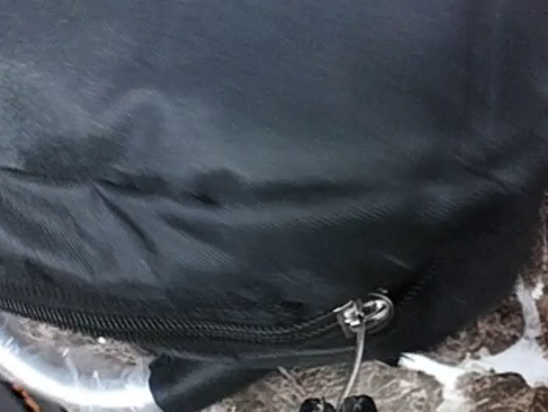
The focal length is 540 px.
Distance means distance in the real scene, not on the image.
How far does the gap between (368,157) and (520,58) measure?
5.1 centimetres

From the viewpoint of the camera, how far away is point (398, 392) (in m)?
0.17

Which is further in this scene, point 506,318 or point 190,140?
point 506,318

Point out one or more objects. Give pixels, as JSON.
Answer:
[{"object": "slider", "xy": [365, 312]}]

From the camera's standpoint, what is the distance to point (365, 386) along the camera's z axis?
0.18 metres

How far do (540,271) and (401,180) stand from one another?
7.5 centimetres

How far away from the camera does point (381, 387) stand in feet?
0.57

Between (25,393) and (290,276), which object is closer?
(290,276)

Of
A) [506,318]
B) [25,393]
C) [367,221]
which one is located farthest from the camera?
[25,393]

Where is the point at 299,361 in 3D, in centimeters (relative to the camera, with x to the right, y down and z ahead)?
(0.6, 4.0, 13.6)

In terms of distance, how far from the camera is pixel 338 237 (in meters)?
0.12

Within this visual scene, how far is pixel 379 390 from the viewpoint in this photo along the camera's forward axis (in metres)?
0.17

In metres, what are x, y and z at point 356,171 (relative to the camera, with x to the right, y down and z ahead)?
(0.019, -0.008, 0.121)

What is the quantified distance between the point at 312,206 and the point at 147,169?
4.6 cm

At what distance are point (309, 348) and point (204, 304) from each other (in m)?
0.03

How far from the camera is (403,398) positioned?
0.17 m

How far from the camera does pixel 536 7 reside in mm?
130

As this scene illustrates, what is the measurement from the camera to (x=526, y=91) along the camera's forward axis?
4.91 inches
